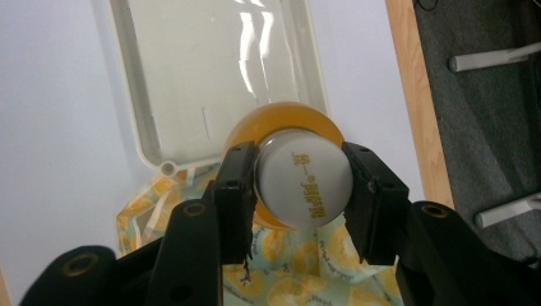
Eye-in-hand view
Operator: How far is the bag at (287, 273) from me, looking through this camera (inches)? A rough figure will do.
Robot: About 12 inches
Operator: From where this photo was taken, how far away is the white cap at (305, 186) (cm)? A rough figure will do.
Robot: About 9 centimetres
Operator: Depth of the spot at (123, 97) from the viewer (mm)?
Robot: About 288 millimetres
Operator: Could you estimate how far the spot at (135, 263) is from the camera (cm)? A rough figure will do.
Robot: About 7 centimetres
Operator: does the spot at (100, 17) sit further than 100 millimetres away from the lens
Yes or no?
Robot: Yes
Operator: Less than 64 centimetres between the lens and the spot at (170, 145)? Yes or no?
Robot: Yes
